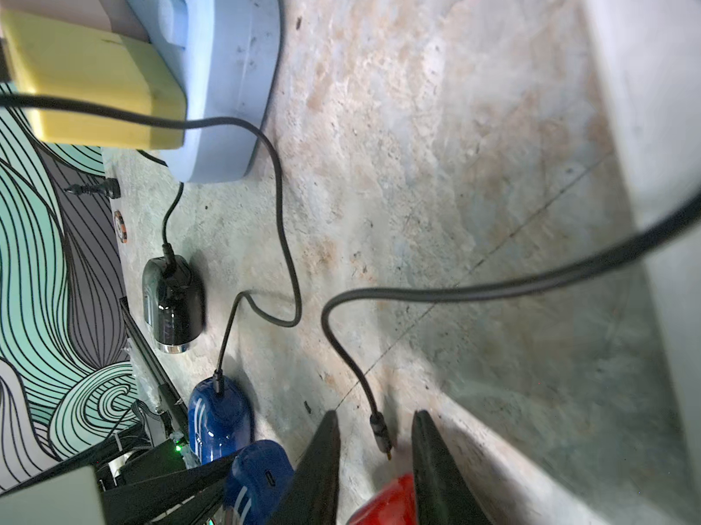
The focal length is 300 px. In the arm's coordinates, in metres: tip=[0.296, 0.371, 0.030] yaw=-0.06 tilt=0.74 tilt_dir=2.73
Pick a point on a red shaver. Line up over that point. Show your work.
Red shaver: at (380, 500)
Going straight down, the gripper lands at: (410, 392)
Offset right in the image ≈ 0.001 m
Offset up in the image ≈ -0.031 m
Image right, in the arm's axes = (cos(yaw), sin(yaw)) = (cos(-0.06), sin(-0.06)) = (0.998, -0.060)
Image up, in the arm's axes = (-sin(yaw), cos(yaw)) = (0.060, 0.998)
Move = offset right * image right + offset up * image up = 0.001 * (0.998, -0.060) + (-0.031) * (0.060, 0.998) = (-0.001, -0.031) m
New position = tip + move = (0.296, 0.371) + (-0.001, -0.031) = (0.295, 0.340) m
Distance to move = sqrt((-0.001)^2 + (-0.031)^2) = 0.031 m
Lined up before the move (within 0.02 m)? 0.031 >= 0.02, so no
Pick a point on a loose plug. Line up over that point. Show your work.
Loose plug: at (380, 432)
Going straight down, the gripper lands at: (410, 392)
Offset right in the image ≈ -0.012 m
Offset up in the image ≈ -0.022 m
Image right, in the arm's axes = (cos(yaw), sin(yaw)) = (cos(-0.06), sin(-0.06)) = (0.998, -0.060)
Image up, in the arm's axes = (-sin(yaw), cos(yaw)) = (0.060, 0.998)
Move = offset right * image right + offset up * image up = -0.012 * (0.998, -0.060) + (-0.022) * (0.060, 0.998) = (-0.013, -0.021) m
New position = tip + move = (0.296, 0.371) + (-0.013, -0.021) = (0.283, 0.350) m
Distance to move = sqrt((-0.013)^2 + (-0.021)^2) = 0.025 m
Lined up before the move (within 0.02 m)? 0.025 >= 0.02, so no
